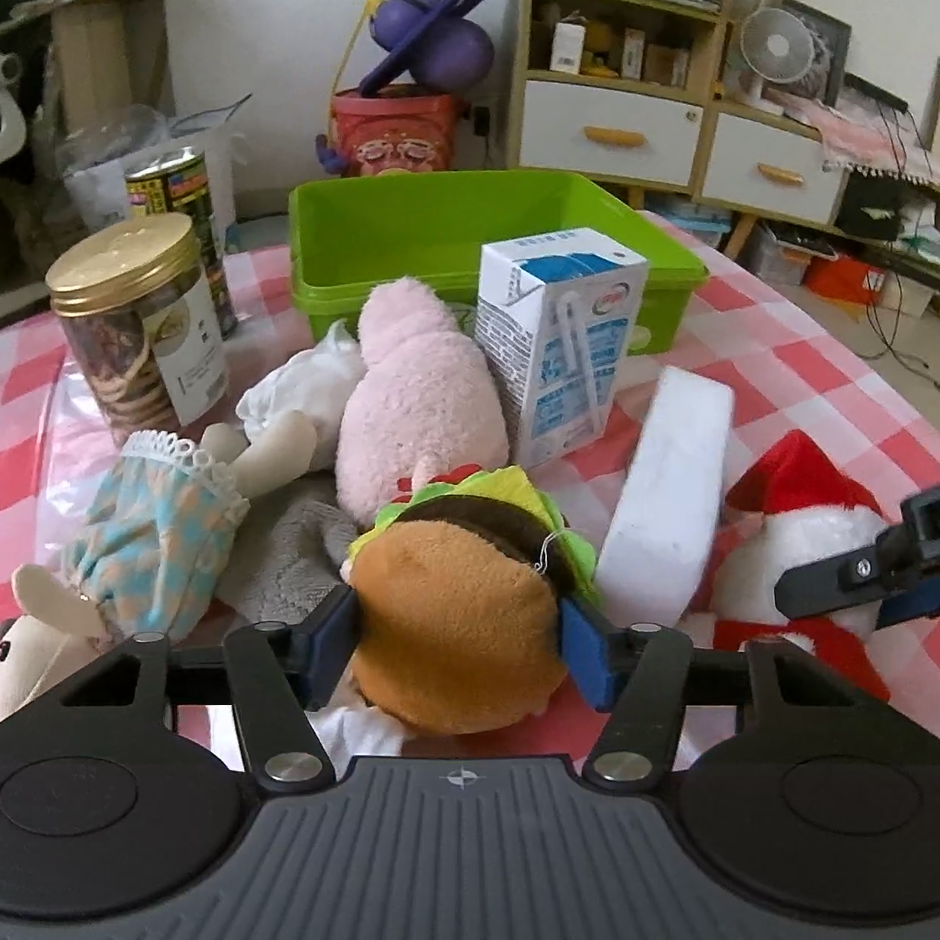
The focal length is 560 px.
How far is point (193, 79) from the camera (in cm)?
97.2
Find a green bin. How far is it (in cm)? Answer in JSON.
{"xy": [356, 234], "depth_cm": 42.4}
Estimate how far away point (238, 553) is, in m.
0.200
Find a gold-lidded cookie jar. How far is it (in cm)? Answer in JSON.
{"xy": [133, 301], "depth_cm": 21.3}
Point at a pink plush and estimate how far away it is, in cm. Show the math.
Location: (423, 412)
Edges: (342, 420), (483, 356)
Apparent span = √((483 - 342)² + (420 - 356)²) = 155 px
Real span ≈ 6.3 cm
Depth = focal length × real span / apparent span = 560 × 6.3 / 155 = 22.8 cm
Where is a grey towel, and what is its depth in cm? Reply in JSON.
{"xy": [295, 537], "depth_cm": 19.7}
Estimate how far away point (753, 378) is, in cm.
34.0
